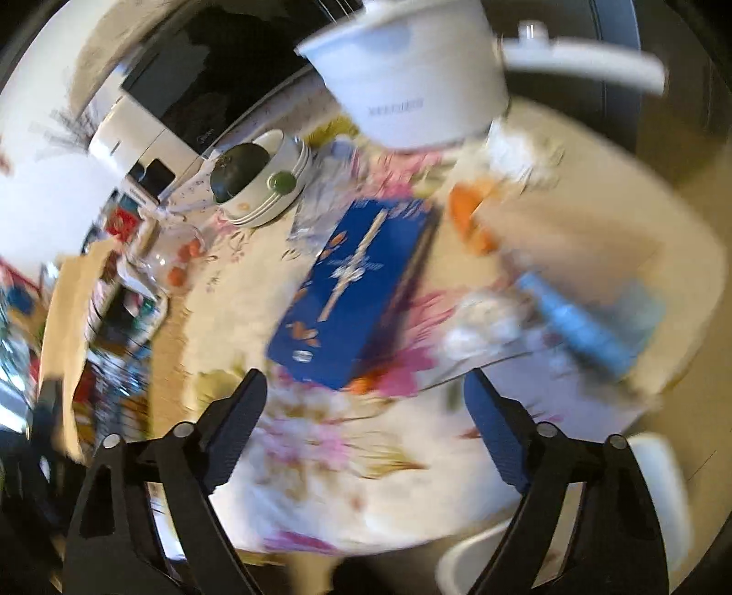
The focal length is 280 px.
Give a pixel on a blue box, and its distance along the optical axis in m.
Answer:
(357, 289), 0.209 m

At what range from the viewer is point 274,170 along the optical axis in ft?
1.069

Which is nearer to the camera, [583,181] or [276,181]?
[583,181]

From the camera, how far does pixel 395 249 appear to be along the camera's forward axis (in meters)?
0.216

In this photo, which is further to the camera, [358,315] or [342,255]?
[342,255]

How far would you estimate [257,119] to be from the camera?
410 millimetres

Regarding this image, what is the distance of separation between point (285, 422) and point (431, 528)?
158 mm

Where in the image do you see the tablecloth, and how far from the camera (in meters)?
(343,481), 0.186 meters

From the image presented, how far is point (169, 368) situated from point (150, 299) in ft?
1.587

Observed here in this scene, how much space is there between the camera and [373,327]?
18.7cm

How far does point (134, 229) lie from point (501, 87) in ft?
2.868

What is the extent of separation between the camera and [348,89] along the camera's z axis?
9.20 inches

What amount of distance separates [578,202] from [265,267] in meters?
0.359

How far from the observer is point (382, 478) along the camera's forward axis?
0.173 metres

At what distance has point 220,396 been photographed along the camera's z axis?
0.292m

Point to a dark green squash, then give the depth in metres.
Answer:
[239, 169], 0.334 metres

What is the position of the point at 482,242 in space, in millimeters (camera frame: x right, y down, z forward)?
(87, -42, 195)

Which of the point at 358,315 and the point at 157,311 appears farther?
the point at 157,311

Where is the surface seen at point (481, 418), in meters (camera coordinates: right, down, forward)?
(0.043, 0.044, 0.092)

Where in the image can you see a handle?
(591,64)

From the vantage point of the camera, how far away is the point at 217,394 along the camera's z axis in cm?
29.6

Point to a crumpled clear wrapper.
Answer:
(316, 206)
